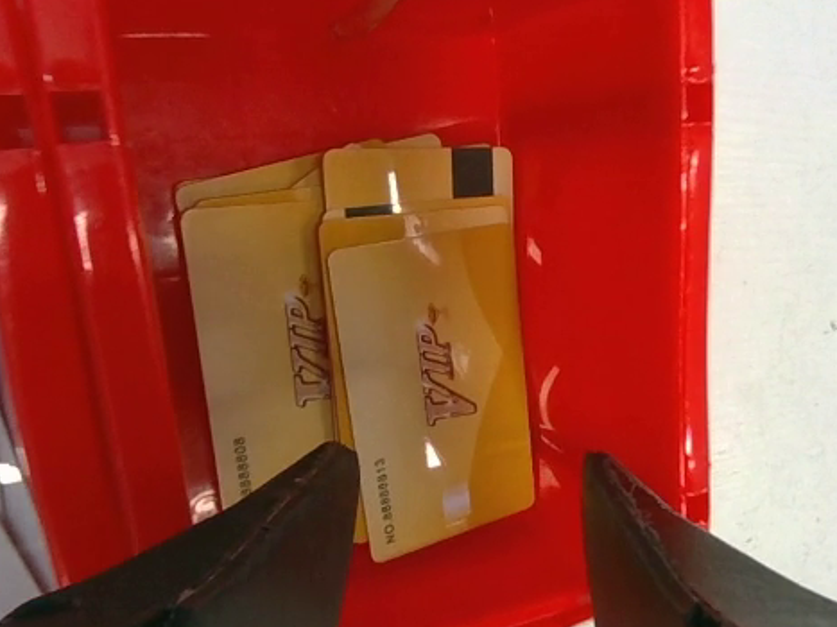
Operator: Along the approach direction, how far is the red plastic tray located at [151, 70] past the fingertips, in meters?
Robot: Approximately 0.081 m.
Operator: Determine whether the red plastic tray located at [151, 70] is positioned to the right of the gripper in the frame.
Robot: No.
